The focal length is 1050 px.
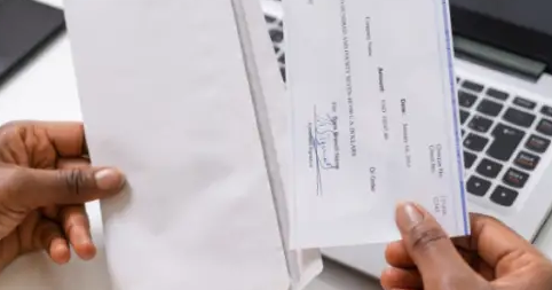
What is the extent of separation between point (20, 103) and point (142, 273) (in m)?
0.24

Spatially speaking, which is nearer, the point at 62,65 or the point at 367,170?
the point at 367,170

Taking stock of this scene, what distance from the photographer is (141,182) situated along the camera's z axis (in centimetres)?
70

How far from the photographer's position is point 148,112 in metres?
0.71

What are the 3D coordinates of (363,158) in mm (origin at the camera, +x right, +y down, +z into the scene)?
(52, 8, 638)

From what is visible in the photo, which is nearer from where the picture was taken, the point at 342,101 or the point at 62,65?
the point at 342,101

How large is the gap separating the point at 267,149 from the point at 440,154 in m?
0.12

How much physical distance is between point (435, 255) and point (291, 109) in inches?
4.8

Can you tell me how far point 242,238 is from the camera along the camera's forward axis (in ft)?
2.23

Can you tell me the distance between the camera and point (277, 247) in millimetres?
675

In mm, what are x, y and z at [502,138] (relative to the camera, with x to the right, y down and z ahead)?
(161, -5, 771)

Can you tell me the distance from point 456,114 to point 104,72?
245mm

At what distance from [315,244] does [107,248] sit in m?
0.15

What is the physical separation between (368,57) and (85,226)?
234 millimetres

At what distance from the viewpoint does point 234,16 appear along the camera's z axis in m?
0.69

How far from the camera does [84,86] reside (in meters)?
0.72

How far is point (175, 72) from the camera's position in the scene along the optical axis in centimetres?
70

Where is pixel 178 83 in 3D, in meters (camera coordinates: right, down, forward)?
(-0.07, -0.04, 0.70)

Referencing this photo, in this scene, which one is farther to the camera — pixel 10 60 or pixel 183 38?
pixel 10 60

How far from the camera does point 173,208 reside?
70cm

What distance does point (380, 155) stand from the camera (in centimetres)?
63
